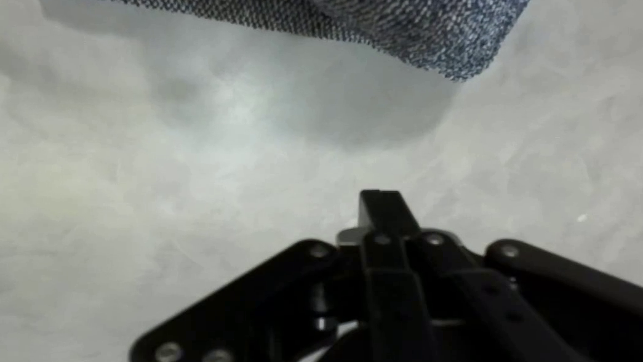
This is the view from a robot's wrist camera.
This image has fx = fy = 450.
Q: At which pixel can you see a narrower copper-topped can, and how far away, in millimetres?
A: I don't see any narrower copper-topped can in this image.
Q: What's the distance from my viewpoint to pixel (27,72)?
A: Approximately 225 mm
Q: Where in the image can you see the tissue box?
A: I don't see any tissue box in this image.
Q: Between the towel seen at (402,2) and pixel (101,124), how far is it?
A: Approximately 176 mm
